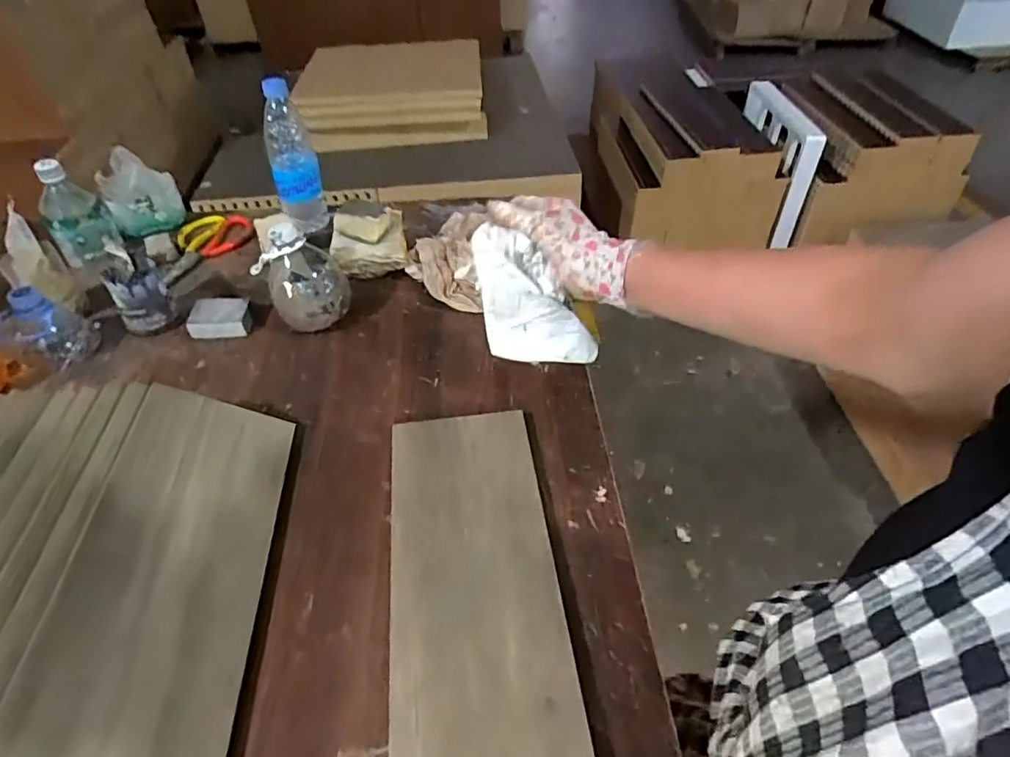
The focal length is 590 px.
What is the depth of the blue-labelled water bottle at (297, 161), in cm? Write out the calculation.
Edges: (272, 76), (313, 243)
Real size ≈ 24.8 cm
Apparent size = √((313 − 272)² + (243 − 76)²) = 172 px
Depth = focal length × real size ÷ apparent size = 590 × 24.8 ÷ 172 = 85.1 cm
